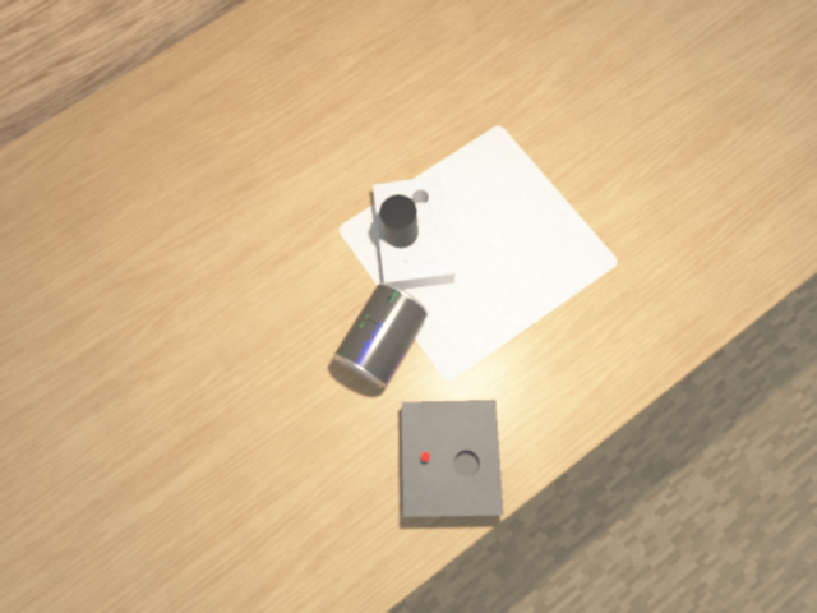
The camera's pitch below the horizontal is 73°.
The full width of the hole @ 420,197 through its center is 2.3 cm.
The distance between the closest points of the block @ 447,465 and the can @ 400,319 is 2.7 cm.
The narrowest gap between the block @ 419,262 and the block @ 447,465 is 15.0 cm.
